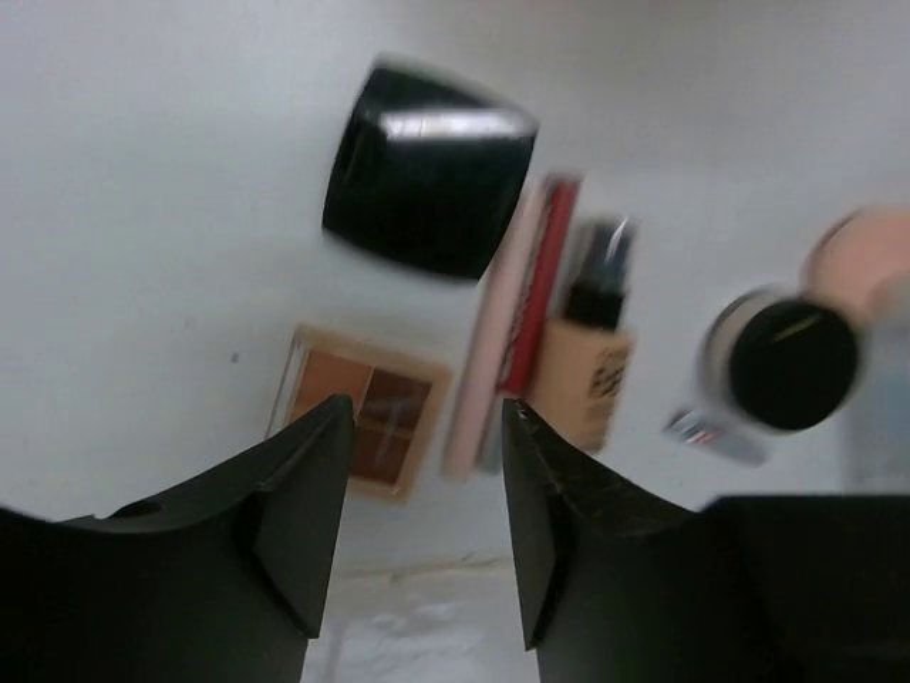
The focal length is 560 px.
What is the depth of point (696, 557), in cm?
4.0
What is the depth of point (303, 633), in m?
0.104
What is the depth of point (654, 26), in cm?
21.3
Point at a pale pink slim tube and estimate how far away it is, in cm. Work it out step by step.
Pixel: (509, 263)
Opposite edges: (453, 478), (530, 190)
Apparent span = √((530 − 453)² + (478 − 190)²) = 298 px
Physical span ≈ 13.3 cm
Distance = focal length × physical span / apparent span = 560 × 13.3 / 298 = 25.0 cm
